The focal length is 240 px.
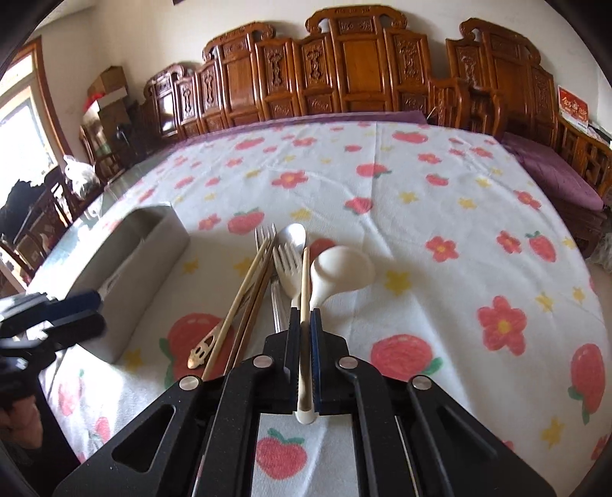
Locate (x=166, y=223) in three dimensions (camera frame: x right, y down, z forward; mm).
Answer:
(-162, -41, 241)

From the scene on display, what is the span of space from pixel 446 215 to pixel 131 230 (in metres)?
0.439

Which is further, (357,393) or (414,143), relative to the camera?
(414,143)

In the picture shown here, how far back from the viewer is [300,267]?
0.202 m

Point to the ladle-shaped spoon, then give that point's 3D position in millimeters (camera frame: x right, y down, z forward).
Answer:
[340,267], at (28, 7, 181)

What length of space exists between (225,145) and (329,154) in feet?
1.163

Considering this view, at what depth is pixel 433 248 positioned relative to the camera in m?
0.207

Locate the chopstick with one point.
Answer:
(305, 275)

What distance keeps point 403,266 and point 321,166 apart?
235mm

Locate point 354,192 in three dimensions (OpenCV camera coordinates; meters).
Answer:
(0.065, -0.086, 0.294)

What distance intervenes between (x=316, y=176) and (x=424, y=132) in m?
0.318

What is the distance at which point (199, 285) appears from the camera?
23.1 cm

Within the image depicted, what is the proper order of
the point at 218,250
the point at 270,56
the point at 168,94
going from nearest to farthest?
the point at 218,250 < the point at 270,56 < the point at 168,94

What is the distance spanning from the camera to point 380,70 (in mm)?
832

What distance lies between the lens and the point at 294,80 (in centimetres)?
99.2

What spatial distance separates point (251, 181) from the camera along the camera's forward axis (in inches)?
14.56

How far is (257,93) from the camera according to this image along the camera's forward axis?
108.9cm

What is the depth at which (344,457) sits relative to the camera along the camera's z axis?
0.350 feet

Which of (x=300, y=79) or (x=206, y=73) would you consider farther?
(x=206, y=73)
